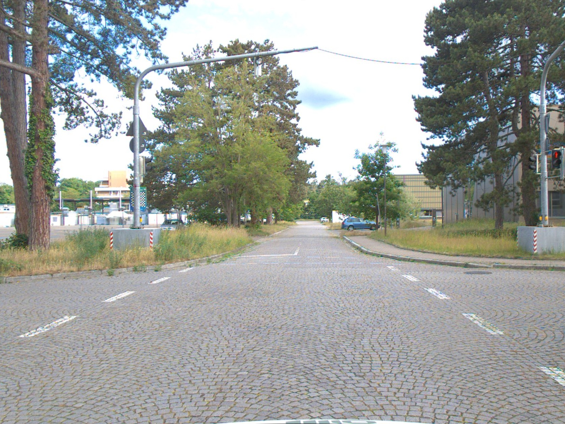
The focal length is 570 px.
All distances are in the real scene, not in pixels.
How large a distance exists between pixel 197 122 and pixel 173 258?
33563 millimetres

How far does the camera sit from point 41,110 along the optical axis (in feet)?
62.9

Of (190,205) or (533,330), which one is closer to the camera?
(533,330)

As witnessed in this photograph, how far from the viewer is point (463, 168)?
3212cm

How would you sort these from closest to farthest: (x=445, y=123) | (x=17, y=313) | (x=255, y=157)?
(x=17, y=313) < (x=445, y=123) < (x=255, y=157)

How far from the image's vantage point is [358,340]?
6889mm

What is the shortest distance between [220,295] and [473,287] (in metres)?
5.20

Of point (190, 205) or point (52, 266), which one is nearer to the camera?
point (52, 266)

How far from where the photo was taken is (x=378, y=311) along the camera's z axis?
8.92m

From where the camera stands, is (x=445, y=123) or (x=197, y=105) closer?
(x=445, y=123)

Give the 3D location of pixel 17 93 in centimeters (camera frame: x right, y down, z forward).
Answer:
(-965, -413, 2104)

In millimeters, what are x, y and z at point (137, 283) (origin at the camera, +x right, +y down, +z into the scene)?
(-3487, 1631, 13820)

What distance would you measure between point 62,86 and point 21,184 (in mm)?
5675

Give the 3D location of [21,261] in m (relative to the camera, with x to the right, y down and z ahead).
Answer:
(-8.03, 1.46, 17.86)

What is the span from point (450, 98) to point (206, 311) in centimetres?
2688

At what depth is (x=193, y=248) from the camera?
20.2 meters

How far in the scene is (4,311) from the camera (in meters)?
9.71

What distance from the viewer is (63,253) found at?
1900 centimetres

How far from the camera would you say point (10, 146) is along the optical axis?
20.0 m

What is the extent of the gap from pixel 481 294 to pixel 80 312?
7212mm

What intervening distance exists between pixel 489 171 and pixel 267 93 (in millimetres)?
26728

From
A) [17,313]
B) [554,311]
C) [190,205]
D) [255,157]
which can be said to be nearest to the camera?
[554,311]

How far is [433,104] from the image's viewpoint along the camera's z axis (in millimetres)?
36636
